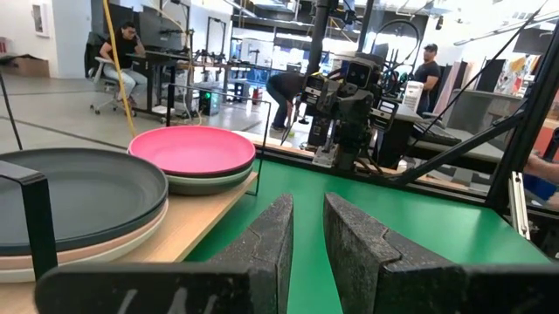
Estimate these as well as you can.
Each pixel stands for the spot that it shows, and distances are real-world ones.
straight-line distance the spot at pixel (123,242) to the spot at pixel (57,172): 161mm
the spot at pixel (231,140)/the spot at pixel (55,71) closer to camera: the spot at pixel (231,140)
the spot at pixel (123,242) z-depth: 252mm
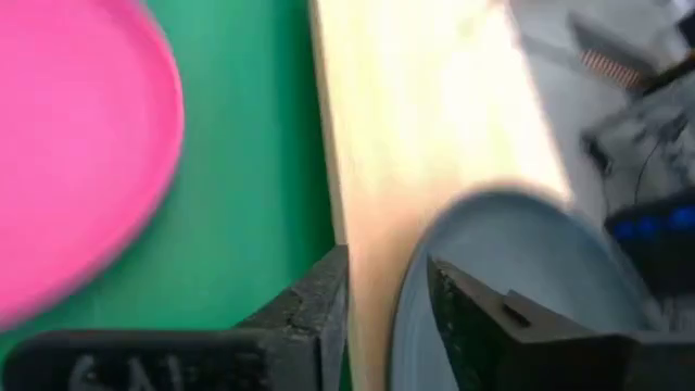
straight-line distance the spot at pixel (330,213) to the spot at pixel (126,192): 106mm
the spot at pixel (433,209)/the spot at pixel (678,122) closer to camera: the spot at pixel (433,209)
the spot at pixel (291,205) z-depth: 202mm
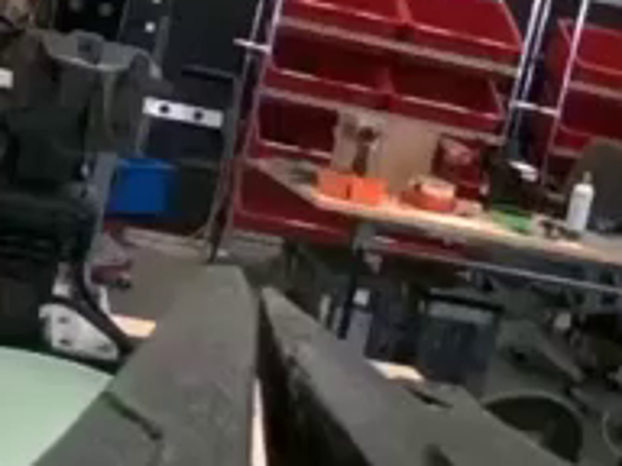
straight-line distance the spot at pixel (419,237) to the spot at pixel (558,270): 560mm
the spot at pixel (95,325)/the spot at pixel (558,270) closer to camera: the spot at pixel (95,325)
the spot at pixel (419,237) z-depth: 3191mm
